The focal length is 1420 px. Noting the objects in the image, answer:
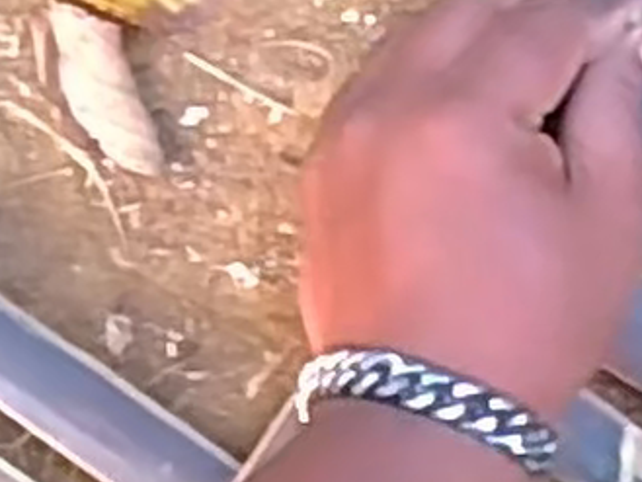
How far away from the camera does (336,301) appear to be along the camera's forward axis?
1.236 feet

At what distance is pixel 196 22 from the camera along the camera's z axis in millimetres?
436

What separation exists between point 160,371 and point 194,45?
10.2 centimetres

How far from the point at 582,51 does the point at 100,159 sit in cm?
15.7

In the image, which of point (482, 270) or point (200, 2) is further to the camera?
point (200, 2)

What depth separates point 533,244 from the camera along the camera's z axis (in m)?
0.347

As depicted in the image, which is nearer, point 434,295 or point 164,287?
point 434,295

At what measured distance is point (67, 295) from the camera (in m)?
0.446

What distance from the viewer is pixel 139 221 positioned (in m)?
0.443

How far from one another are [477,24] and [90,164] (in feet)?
0.451

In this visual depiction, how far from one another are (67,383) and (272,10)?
13.0 centimetres

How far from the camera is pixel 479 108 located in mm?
344

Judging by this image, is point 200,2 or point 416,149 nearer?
point 416,149

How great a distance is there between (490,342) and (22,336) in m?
0.157

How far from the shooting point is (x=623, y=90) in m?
0.376

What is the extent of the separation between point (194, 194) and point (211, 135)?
0.062 ft

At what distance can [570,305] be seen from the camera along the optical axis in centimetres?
35.6

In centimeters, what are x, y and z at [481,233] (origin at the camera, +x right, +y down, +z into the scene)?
(3.8, -0.2, 34.5)

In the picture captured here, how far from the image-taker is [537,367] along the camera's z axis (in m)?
0.354

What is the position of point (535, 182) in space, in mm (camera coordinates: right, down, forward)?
(52, -14, 346)

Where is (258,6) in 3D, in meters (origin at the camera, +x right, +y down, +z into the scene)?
(-0.019, -0.072, 0.435)
